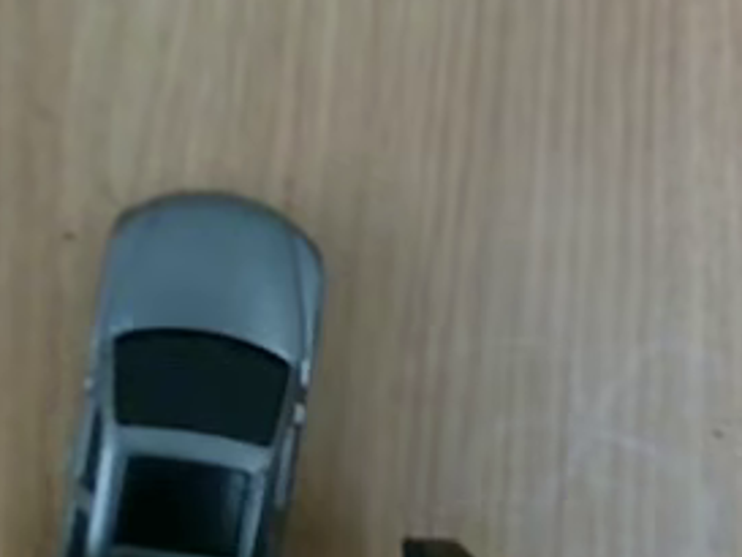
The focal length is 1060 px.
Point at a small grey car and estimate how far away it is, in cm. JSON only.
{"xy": [183, 471], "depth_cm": 11.8}
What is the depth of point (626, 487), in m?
0.14
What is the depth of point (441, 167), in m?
0.14
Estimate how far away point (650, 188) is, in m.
0.14
